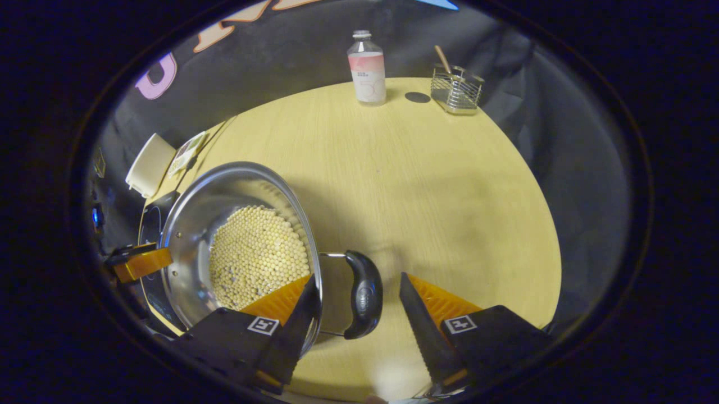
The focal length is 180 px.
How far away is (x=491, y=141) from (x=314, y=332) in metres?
0.402

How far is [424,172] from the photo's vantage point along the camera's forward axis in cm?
23.2

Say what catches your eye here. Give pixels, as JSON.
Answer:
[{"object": "pot", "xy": [196, 224]}, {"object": "bottle", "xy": [366, 67]}, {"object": "wire holder", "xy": [456, 88]}]

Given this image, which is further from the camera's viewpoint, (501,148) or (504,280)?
(501,148)

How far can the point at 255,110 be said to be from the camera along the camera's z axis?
0.380m

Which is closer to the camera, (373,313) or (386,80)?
(373,313)

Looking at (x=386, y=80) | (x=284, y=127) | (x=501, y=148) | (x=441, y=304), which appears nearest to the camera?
(x=441, y=304)

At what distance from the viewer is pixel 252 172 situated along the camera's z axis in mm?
170

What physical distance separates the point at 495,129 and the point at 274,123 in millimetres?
478

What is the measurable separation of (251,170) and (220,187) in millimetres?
72

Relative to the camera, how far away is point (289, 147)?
281 mm

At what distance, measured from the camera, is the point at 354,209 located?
21.8 cm

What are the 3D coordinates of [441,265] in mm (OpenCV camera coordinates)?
(91, 74, 177)

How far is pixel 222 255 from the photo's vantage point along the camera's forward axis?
0.205 m

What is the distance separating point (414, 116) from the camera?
0.288 m

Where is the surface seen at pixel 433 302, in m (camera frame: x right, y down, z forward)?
(0.047, 0.070, 0.094)

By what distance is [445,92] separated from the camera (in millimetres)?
253

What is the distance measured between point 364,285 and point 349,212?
0.389 ft
